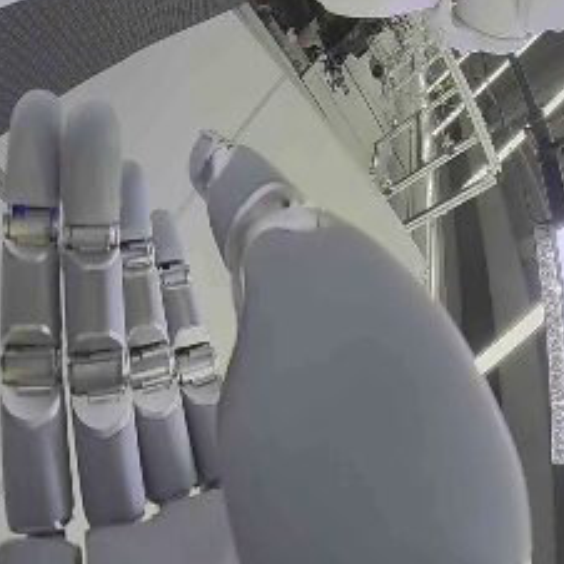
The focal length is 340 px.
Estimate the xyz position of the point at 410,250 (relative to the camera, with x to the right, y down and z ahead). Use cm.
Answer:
(65.3, -12.7, 164.5)

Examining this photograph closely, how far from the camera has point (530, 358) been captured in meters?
2.194

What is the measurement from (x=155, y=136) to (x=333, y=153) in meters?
0.810

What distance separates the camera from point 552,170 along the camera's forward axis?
580 millimetres

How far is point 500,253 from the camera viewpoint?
276.5 cm

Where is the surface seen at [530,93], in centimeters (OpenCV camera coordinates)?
(55.1, -33.1, 58.9)

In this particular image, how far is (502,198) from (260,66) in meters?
2.813

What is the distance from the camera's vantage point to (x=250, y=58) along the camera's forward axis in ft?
4.230

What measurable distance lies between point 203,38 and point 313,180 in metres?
0.664

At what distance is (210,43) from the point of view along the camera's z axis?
1177mm

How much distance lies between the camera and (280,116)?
1.399 meters

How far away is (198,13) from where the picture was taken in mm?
516

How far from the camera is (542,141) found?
1.969 feet

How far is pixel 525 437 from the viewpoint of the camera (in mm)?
1988

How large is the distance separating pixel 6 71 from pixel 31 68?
1.31 inches

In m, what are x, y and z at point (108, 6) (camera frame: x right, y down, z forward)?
(-0.175, -0.230, 0.274)

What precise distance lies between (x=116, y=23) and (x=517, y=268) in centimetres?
323.5
